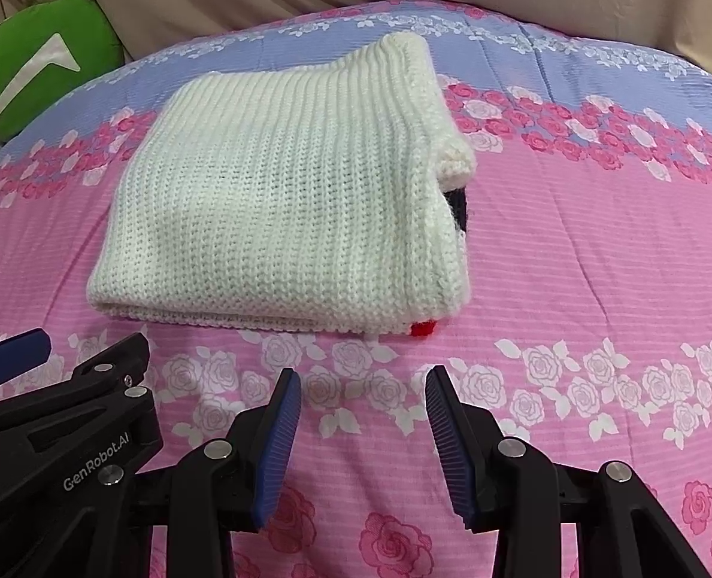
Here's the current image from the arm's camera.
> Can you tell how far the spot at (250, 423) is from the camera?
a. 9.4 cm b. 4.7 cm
a
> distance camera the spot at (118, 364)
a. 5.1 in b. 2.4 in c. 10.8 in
a
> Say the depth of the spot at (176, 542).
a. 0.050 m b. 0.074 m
a
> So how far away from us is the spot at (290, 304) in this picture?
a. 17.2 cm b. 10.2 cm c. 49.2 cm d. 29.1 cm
a
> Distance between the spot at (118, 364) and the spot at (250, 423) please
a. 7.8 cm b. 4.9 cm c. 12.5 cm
a
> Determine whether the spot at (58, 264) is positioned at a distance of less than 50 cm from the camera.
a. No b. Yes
b
